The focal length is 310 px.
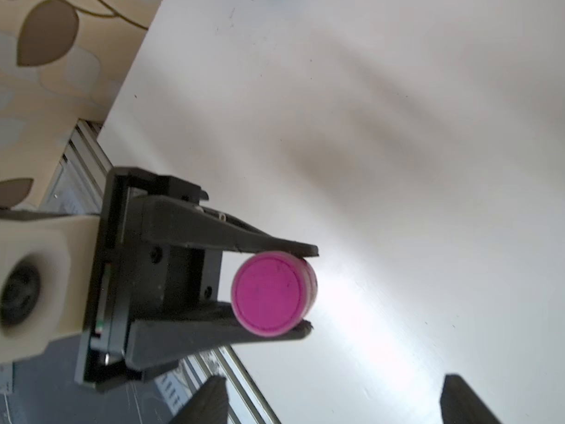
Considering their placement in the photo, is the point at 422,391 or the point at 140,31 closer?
the point at 422,391

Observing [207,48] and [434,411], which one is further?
[207,48]

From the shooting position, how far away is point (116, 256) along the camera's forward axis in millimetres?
170

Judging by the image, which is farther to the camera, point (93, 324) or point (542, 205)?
point (542, 205)

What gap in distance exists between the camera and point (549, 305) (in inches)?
8.19

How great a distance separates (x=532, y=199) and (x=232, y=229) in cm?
22.9

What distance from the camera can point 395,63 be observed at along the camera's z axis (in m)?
0.288

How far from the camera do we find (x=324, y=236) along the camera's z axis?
12.49 inches

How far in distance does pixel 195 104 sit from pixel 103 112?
0.275 meters

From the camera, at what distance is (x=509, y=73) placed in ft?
0.767

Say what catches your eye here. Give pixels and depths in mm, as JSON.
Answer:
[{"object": "white table", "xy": [506, 188], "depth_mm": 229}]

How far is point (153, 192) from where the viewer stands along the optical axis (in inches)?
7.50

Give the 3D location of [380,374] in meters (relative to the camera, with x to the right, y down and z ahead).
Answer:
(0.093, 0.142, 0.276)

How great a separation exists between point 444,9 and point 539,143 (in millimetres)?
140

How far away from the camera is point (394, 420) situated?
26.6 centimetres

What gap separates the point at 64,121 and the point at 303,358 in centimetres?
55.8

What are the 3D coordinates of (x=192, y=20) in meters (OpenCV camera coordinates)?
(-0.117, -0.243, 0.453)

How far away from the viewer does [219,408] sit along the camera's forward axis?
95mm
